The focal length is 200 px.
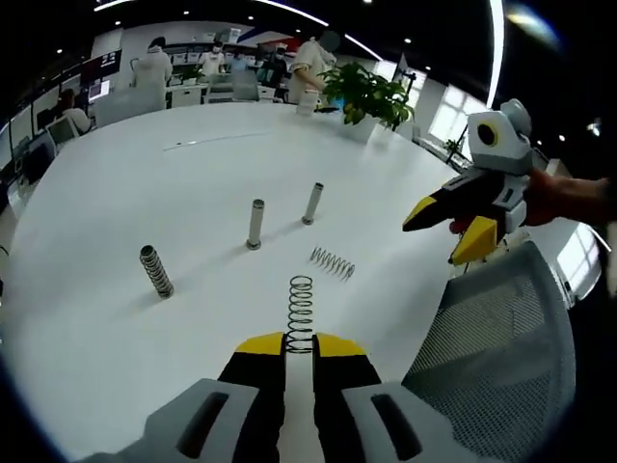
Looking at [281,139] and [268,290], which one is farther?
[281,139]

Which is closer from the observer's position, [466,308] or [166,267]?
[166,267]

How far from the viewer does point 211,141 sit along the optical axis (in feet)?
1.39

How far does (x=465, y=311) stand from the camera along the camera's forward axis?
0.693ft

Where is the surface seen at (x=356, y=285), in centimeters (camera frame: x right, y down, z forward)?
(6.0, 5.2, 22.2)

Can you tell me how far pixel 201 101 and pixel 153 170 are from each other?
2.83 m

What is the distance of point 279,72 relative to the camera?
363.0 cm

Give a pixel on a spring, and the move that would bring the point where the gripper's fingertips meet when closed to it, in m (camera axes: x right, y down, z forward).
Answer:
(155, 270), offset (-0.120, -0.035, 0.013)

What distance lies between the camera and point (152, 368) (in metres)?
0.11

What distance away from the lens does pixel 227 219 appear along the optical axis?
24.6 centimetres

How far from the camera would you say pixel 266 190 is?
31.3 centimetres

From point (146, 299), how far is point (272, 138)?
50.3 centimetres

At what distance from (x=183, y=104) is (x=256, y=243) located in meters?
2.98

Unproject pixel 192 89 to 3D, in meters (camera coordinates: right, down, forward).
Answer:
(-1.492, -2.029, 1.862)

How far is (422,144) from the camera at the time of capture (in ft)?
8.64

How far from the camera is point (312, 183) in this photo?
366 mm

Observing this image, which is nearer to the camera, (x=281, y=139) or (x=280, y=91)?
(x=281, y=139)

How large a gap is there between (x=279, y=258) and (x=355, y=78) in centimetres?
73.2

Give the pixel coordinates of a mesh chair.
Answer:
(492, 338)
